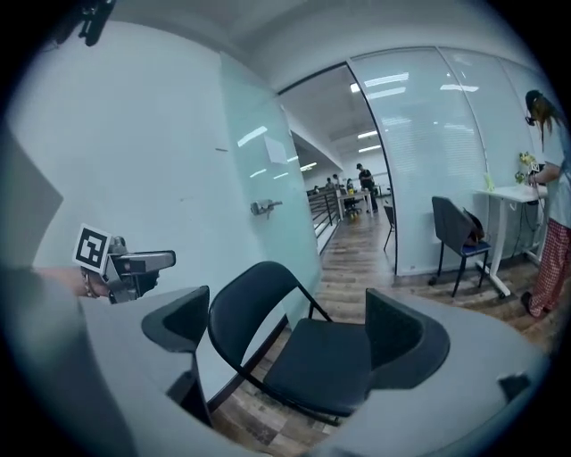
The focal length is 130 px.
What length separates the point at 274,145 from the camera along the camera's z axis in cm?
103.2

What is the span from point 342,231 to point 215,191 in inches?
119.04

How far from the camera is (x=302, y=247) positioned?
1231 mm

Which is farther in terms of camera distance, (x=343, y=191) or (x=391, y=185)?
(x=343, y=191)

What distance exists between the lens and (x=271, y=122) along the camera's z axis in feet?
3.641

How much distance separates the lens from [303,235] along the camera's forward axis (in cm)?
129.8

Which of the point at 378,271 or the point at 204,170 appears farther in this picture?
the point at 378,271

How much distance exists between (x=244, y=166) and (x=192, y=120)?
43.8 cm

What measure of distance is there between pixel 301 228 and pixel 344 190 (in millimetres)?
3605

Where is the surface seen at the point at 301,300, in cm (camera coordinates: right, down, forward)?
(12.8, 66.4, 109.4)

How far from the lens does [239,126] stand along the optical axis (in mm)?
846

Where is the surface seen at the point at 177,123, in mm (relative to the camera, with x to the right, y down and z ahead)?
(-565, -524, 479)

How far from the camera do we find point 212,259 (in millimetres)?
623

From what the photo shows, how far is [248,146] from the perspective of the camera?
0.834 meters

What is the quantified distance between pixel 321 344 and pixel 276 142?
4.588 ft

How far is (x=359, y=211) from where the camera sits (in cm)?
455.1

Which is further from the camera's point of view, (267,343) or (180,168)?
(267,343)

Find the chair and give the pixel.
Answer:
(317, 357)
